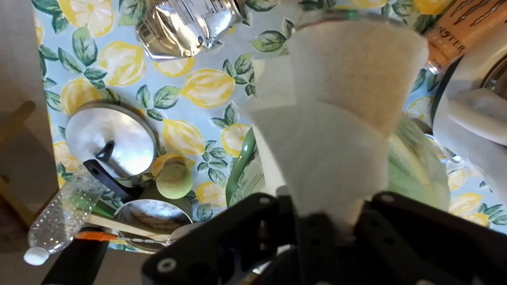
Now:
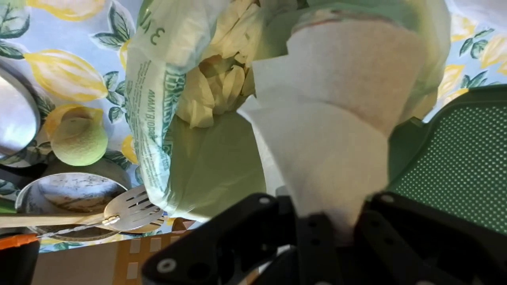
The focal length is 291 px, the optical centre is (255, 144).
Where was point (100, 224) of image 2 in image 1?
[164, 242]
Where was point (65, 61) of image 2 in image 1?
[186, 128]
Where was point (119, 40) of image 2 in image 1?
[226, 123]
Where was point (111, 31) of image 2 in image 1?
[223, 117]
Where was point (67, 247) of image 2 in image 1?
[124, 248]
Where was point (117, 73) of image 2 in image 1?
[215, 141]
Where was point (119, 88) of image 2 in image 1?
[212, 151]
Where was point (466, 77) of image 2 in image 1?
[483, 205]
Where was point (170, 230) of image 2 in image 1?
hidden
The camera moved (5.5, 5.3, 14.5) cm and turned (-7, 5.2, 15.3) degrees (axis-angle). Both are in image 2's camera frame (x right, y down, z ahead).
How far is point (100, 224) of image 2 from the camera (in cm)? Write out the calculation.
Match in image 1: (164, 242)
Lens distortion: small
With the camera's turn undone = (164, 242) rotated by (7, -5.2, -15.3) degrees = (163, 230)
Parallax in x = 163 − 100 = 63 px
Pixels from centre = 163 − 255 = -92 px
Depth = (focal length × move right − pixels from centre × move ahead) ÷ parallax = (291 × 5.5 − (-92) × 14.5) ÷ 63 = (1600.5 − (-1334)) ÷ 63 = 2934.5 ÷ 63 = 46.6 cm
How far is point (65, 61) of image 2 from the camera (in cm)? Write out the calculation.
Match in image 1: (186, 128)
Lens distortion: small
With the camera's turn undone = (186, 128) rotated by (7, -5.2, -15.3) degrees = (150, 115)
Parallax in x = 150 − 65 = 85 px
Pixels from centre = 150 − 255 = -105 px
Depth = (focal length × move right − pixels from centre × move ahead) ÷ parallax = (291 × 5.5 − (-105) × 14.5) ÷ 85 = (1600.5 − (-1522.5)) ÷ 85 = 3123 ÷ 85 = 36.7 cm
